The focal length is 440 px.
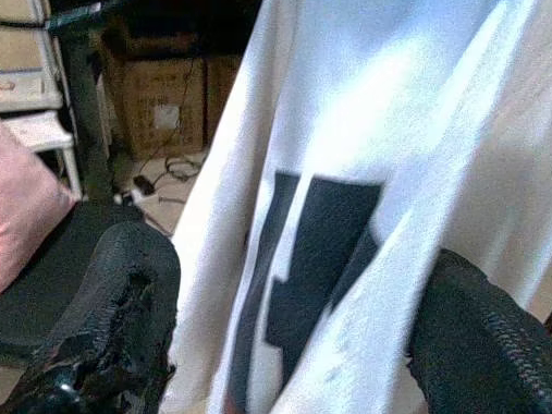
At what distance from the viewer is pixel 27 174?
2.257ft

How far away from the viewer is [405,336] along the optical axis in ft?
0.234

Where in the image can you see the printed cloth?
(340, 201)

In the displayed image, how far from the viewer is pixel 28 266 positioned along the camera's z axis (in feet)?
2.305

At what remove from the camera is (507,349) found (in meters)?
0.066

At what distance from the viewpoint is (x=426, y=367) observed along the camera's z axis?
85mm

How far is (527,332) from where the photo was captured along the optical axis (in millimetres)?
66

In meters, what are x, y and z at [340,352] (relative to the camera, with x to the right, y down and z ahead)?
(0.012, 0.028, 0.083)

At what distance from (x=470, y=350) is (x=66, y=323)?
0.214ft

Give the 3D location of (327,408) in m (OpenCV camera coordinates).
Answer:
(0.010, 0.039, 0.085)

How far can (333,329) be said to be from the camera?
0.086 meters

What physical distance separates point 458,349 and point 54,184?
80.2 centimetres

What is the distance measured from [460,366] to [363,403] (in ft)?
0.058

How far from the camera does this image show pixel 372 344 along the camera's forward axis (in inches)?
2.94

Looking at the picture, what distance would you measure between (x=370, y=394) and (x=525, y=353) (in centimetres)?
2.5
